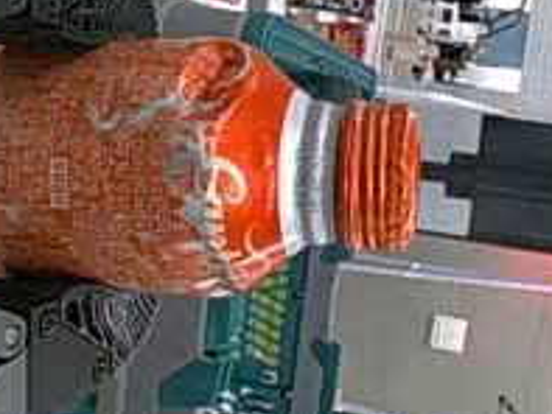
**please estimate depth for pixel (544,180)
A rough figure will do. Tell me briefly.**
136cm.

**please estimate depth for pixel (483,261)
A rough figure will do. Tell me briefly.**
217cm.

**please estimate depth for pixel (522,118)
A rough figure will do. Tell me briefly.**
150cm.

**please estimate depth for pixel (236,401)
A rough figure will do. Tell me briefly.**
62cm.

